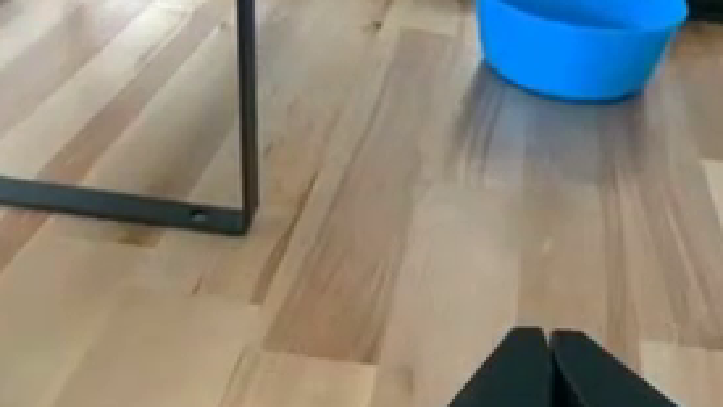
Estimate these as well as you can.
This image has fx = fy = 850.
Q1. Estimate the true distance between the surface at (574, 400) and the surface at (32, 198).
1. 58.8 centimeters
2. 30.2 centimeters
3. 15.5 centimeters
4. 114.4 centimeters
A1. 2

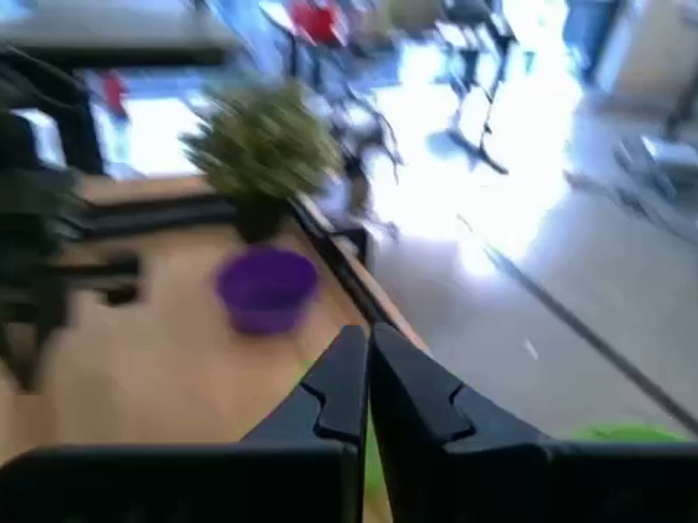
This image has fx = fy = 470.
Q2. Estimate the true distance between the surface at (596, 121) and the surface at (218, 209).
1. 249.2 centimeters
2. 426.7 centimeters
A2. 2

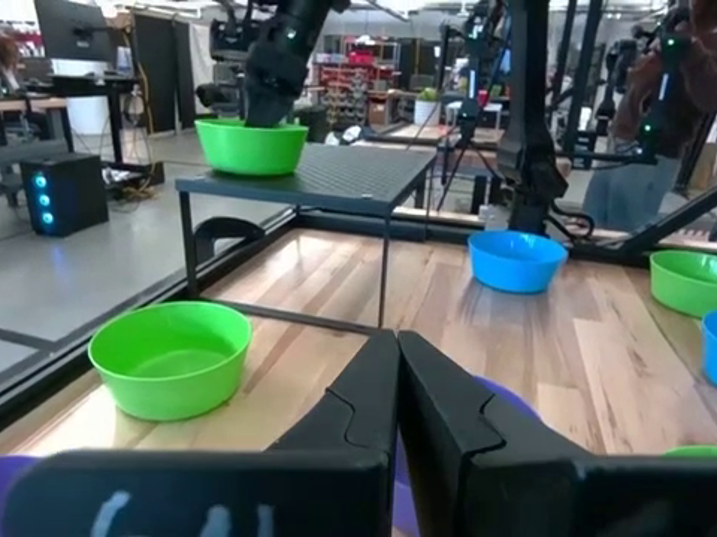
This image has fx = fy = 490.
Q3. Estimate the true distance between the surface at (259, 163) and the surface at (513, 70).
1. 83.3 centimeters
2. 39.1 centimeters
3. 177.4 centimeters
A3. 2

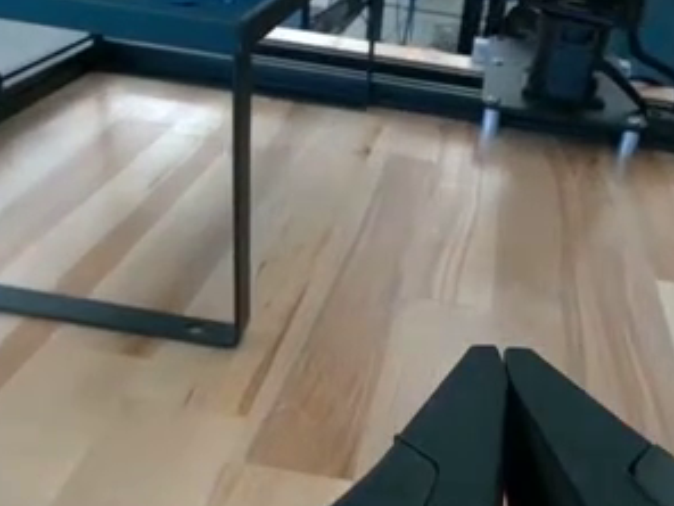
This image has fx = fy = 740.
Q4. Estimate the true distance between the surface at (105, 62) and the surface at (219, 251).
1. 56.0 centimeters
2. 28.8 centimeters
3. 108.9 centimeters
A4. 2

